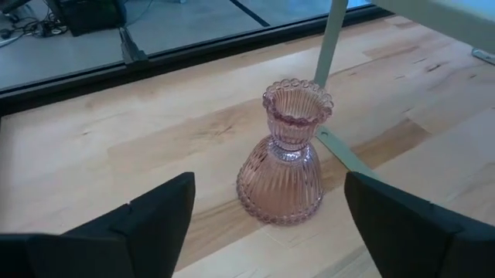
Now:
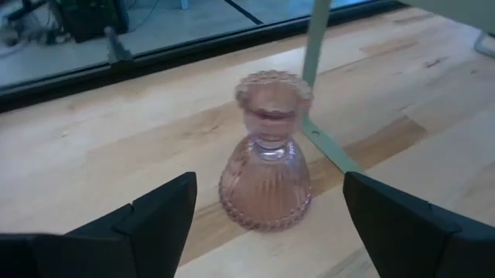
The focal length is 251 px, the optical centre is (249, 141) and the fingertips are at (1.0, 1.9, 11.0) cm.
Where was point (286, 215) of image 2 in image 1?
[301, 211]
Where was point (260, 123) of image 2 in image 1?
[285, 128]
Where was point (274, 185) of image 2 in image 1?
[290, 183]
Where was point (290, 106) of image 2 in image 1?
[312, 114]
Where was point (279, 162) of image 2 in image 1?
[296, 163]
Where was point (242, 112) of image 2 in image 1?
[268, 117]
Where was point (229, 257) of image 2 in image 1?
[248, 249]
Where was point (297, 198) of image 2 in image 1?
[311, 195]
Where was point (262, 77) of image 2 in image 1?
[285, 85]
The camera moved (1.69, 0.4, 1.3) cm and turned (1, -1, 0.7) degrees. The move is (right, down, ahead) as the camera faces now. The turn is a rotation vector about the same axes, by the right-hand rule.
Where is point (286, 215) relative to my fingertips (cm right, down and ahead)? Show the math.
Same point in image 1: (301, 211)
Lens distortion: small
Corrected for the turn = (301, 211) rotated by (-1, 1, -0.7) degrees = (307, 215)
Disparity in x = 307 - 286 = 21 px
Pixels from centre = 307 - 249 = 58 px
Depth = (focal length * move right - pixels from centre * move ahead) / disparity = (251 * 1.69 - 58 * 1.3) / 21 = (424.19 - 75.4) / 21 = 348.79 / 21 = 16.6 cm
Right of the camera = (x - centre x) * depth / focal length = (286 - 249) * 16.6 / 251 = 2.4 cm
Down from the camera = (y - centre y) * depth / focal length = (215 - 141) * 16.6 / 251 = 4.9 cm
Offset = (right, down, depth) - fingertips = (2.4, 4.9, 16.6) - (1.0, 1.9, 11.0) = (1.4, 3.0, 5.6) cm
Between the fingers? no
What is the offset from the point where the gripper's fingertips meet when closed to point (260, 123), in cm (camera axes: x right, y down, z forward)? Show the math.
Same point in image 1: (285, 128)
Lens distortion: small
Corrected for the turn = (285, 128) rotated by (-1, 1, -0.7) degrees = (289, 132)
Disparity in x = 289 - 260 = 29 px
Pixels from centre = 289 - 249 = 40 px
Depth = (focal length * move right - pixels from centre * move ahead) / disparity = (251 * 1.69 - 40 * 1.3) / 29 = (424.19 - 52) / 29 = 372.19 / 29 = 12.8 cm
Right of the camera = (x - centre x) * depth / focal length = (260 - 249) * 12.8 / 251 = 0.6 cm
Down from the camera = (y - centre y) * depth / focal length = (123 - 141) * 12.8 / 251 = -0.9 cm
Offset = (right, down, depth) - fingertips = (0.6, -0.9, 12.8) - (1.0, 1.9, 11.0) = (-0.4, -2.8, 1.8) cm
Between the fingers? no
